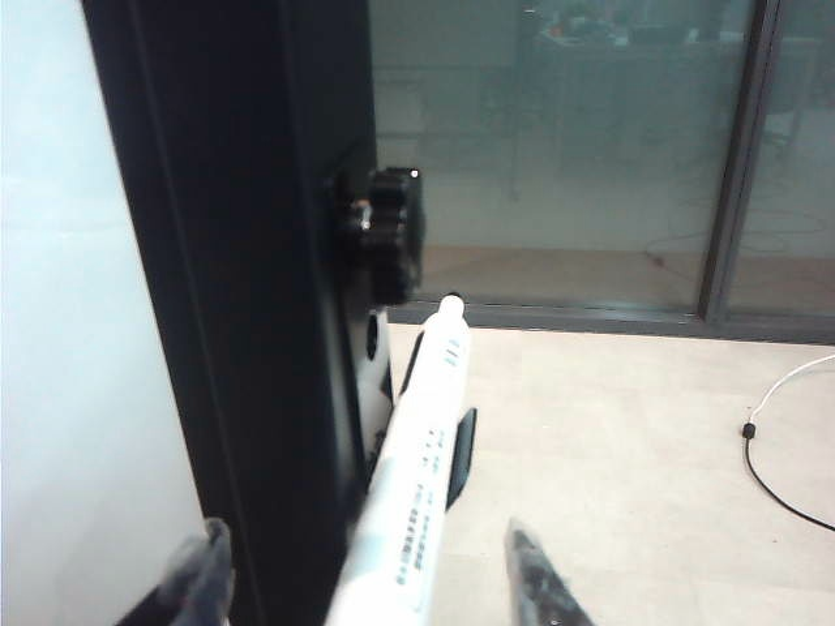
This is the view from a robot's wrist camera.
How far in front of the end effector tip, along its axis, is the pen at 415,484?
~0.013 meters
